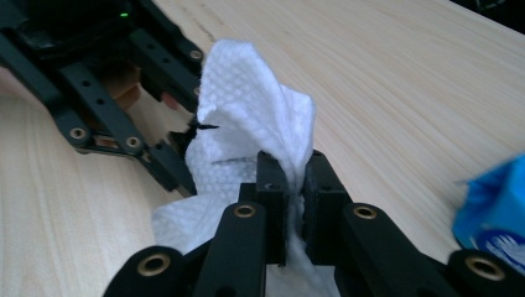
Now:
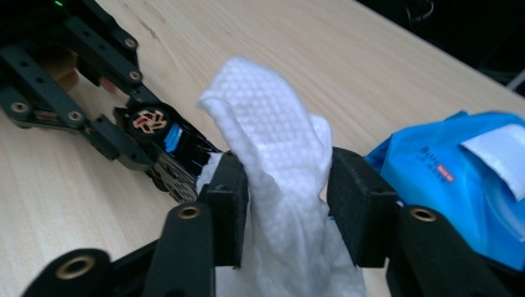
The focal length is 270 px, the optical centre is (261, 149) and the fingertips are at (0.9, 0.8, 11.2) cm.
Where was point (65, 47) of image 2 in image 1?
[128, 62]
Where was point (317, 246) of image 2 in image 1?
out of view
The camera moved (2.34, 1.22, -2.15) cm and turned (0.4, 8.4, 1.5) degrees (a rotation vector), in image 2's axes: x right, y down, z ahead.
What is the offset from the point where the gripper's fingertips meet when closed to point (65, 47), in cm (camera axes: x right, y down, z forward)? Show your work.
Match in image 1: (128, 62)
Lens distortion: small, but the shift is too small to rely on once the turn is undone
Depth ~ 18.0 cm
Right of the camera ~ -13.3 cm
Down from the camera ~ -6.9 cm
From the fingertips = (right, down, depth) - fingertips = (-13.3, -6.9, 18.0) - (0.9, 0.8, 11.2) = (-14.2, -7.7, 6.8) cm
Between the fingers? no
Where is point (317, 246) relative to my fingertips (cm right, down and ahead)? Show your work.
Match in image 1: out of view, so can't triangulate
Depth ~ 9.2 cm
Right of the camera = (x - centre x) * depth / focal length = (317 - 261) * 9.2 / 270 = 1.9 cm
Down from the camera = (y - centre y) * depth / focal length = (246 - 149) * 9.2 / 270 = 3.3 cm
From the fingertips = (right, down, depth) - fingertips = (1.9, 3.3, 9.2) - (0.9, 0.8, 11.2) = (1.0, 2.5, -2.0) cm
Between the fingers? no
